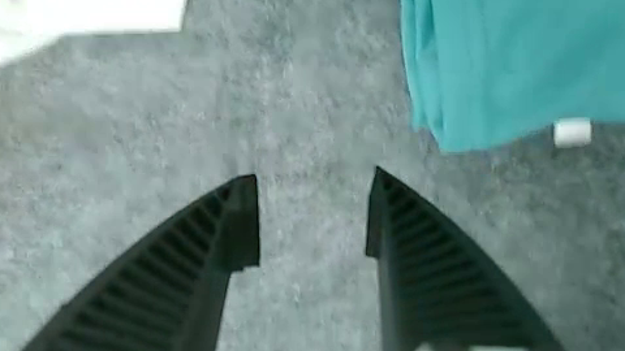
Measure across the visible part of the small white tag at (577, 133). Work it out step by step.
Real size ≈ 1.5 cm
Opposite edges: (554, 133), (591, 133)
Size in the image = 591 − 554 = 37 px
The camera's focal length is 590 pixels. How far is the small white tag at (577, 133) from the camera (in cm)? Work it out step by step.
Distance = focal length × real size ÷ size in the image = 590 × 1.5 ÷ 37 = 23.9 cm
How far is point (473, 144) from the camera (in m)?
0.228
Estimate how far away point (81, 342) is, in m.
0.083
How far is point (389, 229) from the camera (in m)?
0.110
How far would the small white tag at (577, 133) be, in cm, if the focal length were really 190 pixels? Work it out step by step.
Distance = focal length × real size ÷ size in the image = 190 × 1.5 ÷ 37 = 7.7 cm
